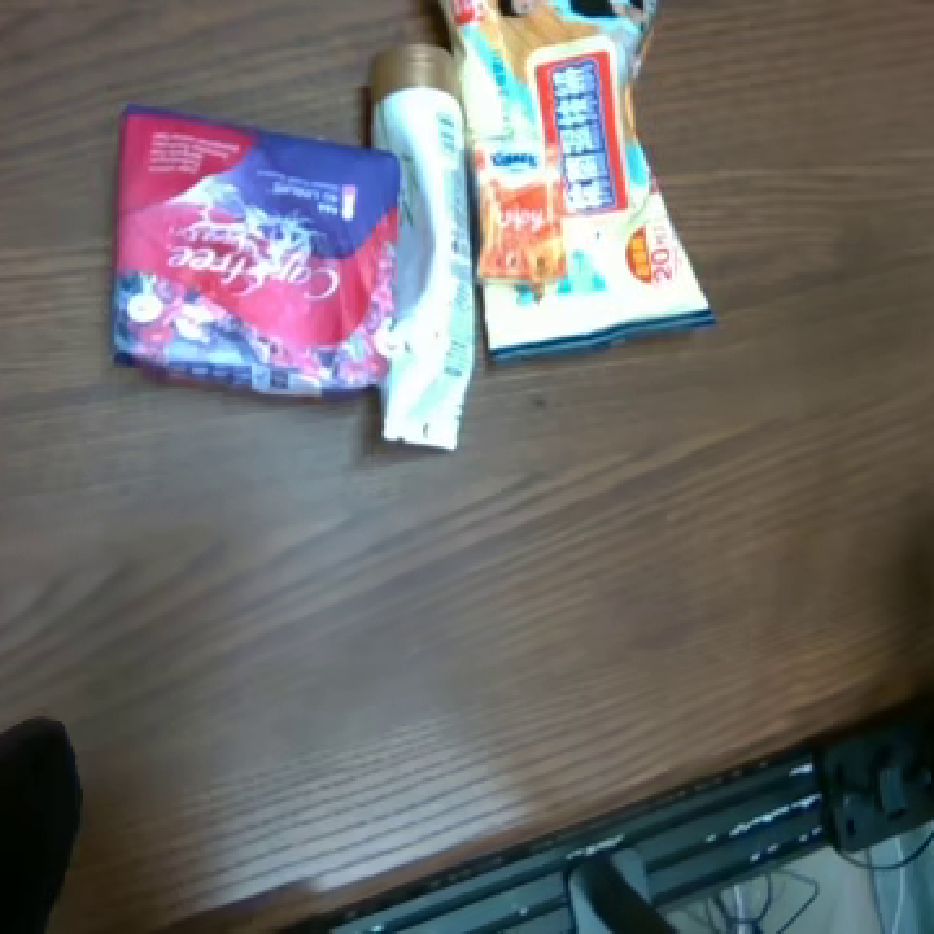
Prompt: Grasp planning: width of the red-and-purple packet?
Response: 125 millimeters.

